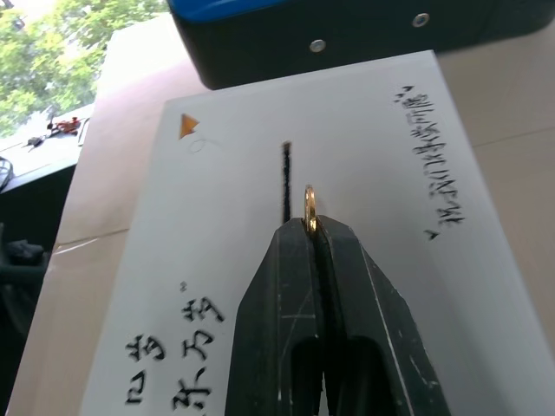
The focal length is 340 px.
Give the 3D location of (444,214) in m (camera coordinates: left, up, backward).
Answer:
(-0.058, -0.002, -0.119)

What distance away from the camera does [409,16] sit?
0.847ft

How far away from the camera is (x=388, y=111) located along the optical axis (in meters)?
0.137

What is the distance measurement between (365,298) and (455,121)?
0.310ft

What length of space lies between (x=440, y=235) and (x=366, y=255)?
5.3 centimetres

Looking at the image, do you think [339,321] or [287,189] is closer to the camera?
[339,321]

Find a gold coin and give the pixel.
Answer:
(309, 209)

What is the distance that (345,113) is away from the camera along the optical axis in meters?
0.144

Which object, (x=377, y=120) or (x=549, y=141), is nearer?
(x=377, y=120)

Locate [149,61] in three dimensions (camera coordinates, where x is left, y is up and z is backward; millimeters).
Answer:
(165, 188, -434)

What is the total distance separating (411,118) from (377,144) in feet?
0.057

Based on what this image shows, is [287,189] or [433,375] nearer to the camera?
[433,375]

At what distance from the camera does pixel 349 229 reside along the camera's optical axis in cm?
8.4

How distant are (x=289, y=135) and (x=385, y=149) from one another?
0.038 metres

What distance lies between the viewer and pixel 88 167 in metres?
0.354

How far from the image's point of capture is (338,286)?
0.064m

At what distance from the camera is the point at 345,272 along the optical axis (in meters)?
0.068

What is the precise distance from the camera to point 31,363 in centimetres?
25.0
